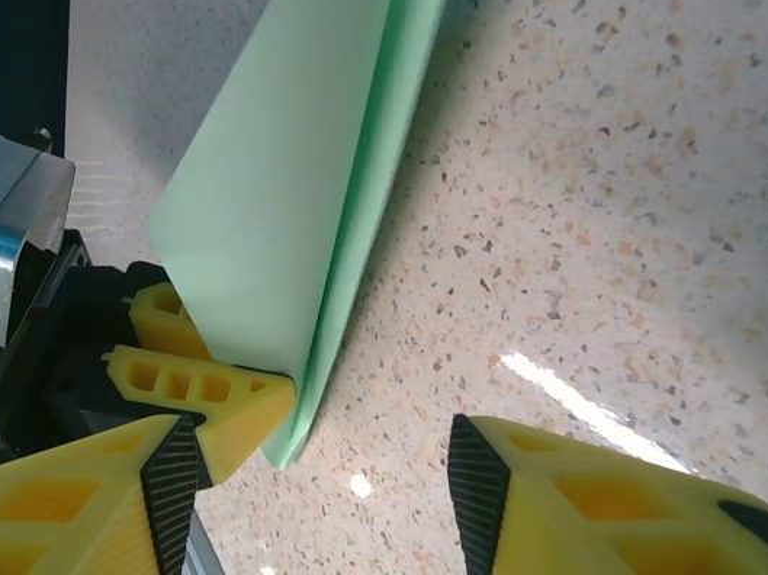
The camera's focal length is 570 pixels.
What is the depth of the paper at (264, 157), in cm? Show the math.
Real size: about 5.5 cm
Edge pixels: (196, 135), (386, 196)
Size in the image = sqrt((386 - 196)^2 + (196 - 135)^2) = 200 px
Distance = focal length * real size / size in the image = 570 * 5.5 / 200 = 15.7 cm
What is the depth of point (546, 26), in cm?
13.0
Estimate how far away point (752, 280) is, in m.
0.097
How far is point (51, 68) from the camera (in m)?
0.696
